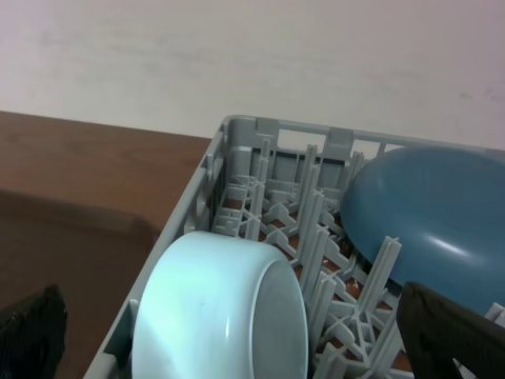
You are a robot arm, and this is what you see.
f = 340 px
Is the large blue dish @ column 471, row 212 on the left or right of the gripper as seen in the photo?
right
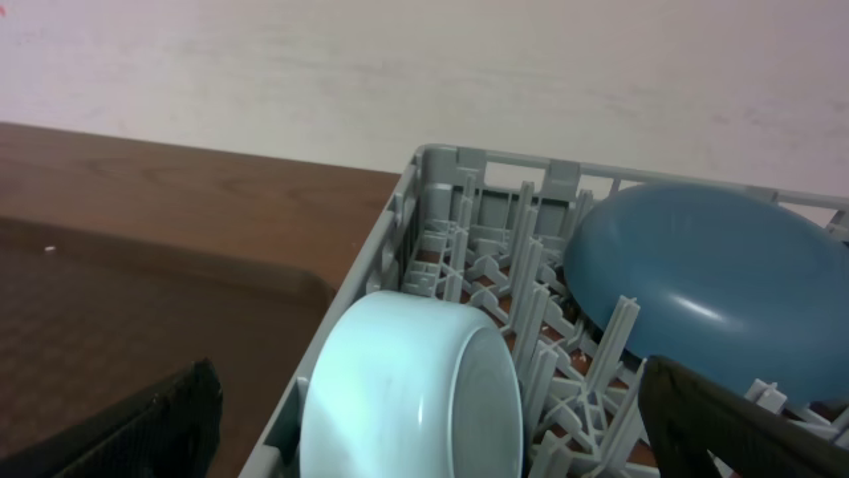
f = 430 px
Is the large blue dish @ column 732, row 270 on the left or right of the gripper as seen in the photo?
right
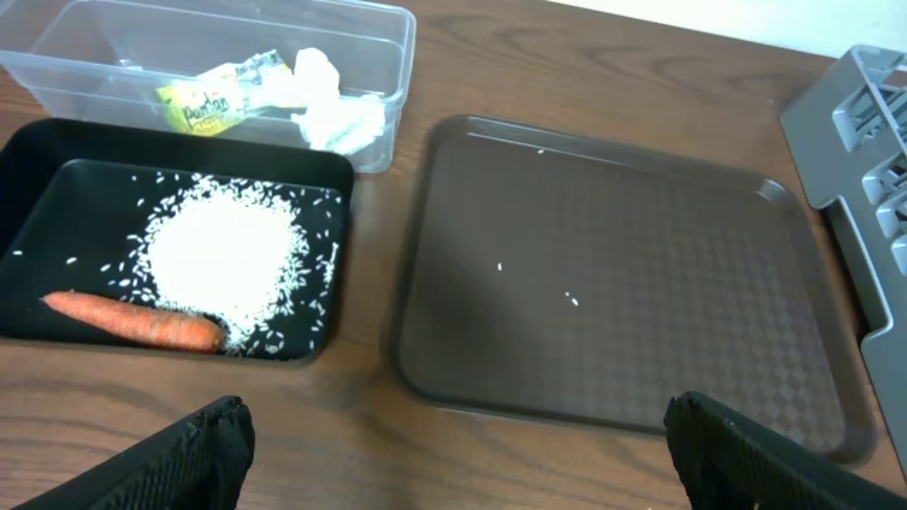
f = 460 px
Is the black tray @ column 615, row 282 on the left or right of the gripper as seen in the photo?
right
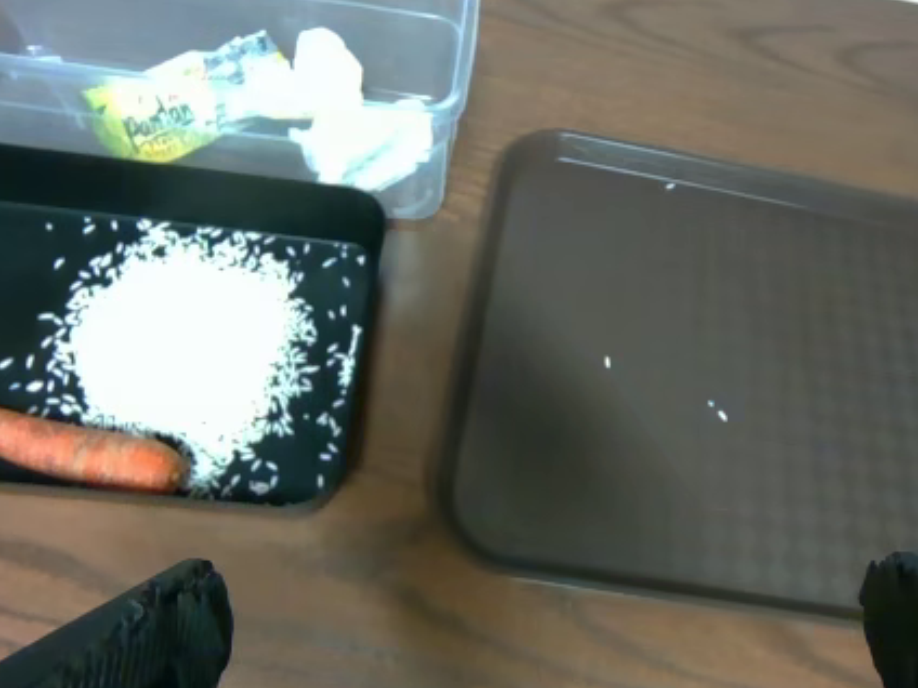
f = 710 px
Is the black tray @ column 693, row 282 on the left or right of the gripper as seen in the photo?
right
